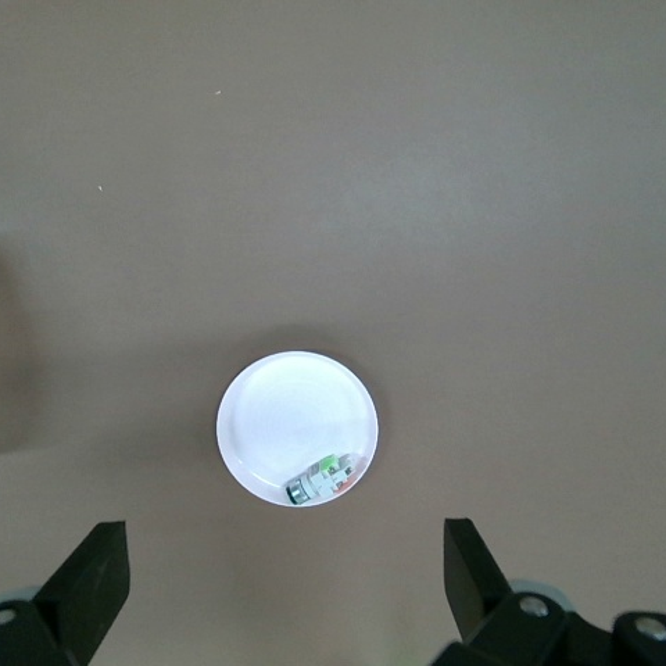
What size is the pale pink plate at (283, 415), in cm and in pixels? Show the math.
Actual span: about 18.3 cm
Edge pixels: (240, 372), (353, 485)
Span in pixels = sqrt((353 - 240)^2 + (485 - 372)^2) = 160 px
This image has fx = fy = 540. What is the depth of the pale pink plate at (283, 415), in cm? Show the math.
Depth = focal length * actual span / span in pixels = 540 * 18.3 / 160 = 61.8 cm
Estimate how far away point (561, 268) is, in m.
0.599
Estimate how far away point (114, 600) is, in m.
0.138
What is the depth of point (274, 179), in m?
0.589
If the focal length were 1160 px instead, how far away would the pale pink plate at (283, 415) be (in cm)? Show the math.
Depth = focal length * actual span / span in pixels = 1160 * 18.3 / 160 = 132.7 cm
